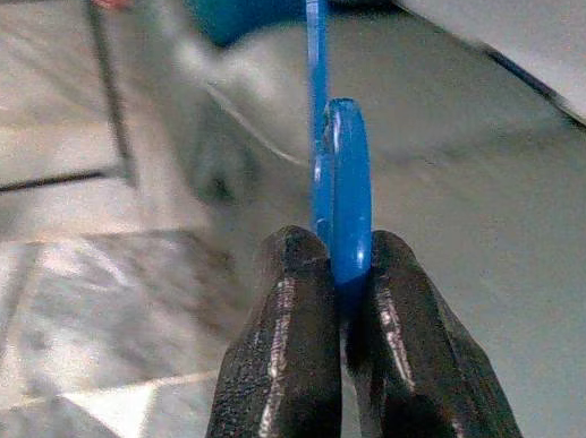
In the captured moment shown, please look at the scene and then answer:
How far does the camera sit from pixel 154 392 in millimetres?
724

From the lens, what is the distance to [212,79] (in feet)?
1.582

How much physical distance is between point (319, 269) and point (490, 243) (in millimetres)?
242

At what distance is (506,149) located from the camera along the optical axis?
34.3 cm

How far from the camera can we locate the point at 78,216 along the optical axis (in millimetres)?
877

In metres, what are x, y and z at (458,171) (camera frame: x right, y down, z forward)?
(0.118, -0.034, 0.324)

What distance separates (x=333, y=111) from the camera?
0.293ft

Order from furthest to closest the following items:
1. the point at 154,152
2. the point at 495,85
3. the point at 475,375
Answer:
the point at 154,152, the point at 495,85, the point at 475,375

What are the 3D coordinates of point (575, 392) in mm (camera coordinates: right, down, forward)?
(152, 94, 241)

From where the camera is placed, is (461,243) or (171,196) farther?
(171,196)

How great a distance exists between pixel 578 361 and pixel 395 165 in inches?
6.48

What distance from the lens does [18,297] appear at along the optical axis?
31.04 inches

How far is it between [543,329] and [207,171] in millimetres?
412

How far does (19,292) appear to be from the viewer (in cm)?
79.2

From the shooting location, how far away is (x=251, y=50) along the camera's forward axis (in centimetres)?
44.4

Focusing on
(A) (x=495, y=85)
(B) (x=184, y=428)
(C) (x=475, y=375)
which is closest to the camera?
(C) (x=475, y=375)

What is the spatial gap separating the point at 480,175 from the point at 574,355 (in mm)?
133

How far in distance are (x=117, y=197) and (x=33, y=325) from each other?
278 mm

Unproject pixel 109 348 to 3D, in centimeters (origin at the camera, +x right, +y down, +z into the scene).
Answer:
(-30.5, 21.5, 75.5)

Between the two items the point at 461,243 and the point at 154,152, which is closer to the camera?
the point at 461,243

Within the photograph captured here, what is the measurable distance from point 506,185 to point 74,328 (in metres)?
0.716

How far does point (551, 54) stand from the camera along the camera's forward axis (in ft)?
1.278

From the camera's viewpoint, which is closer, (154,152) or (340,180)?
(340,180)
